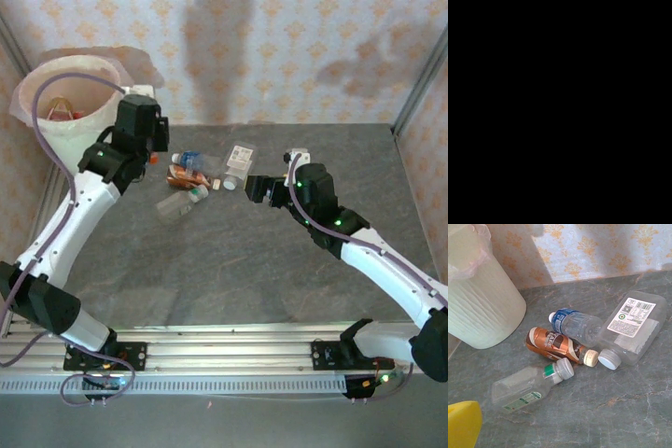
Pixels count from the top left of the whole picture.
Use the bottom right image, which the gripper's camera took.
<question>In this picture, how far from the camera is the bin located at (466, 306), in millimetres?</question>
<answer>480 millimetres.</answer>
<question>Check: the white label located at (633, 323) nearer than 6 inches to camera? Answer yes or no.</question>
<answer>No.</answer>
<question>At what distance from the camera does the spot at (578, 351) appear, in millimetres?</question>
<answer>393 millimetres.</answer>
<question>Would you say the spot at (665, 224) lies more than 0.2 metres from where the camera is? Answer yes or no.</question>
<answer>Yes.</answer>
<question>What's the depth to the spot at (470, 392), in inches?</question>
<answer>20.6 inches.</answer>
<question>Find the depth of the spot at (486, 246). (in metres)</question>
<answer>0.455 metres.</answer>
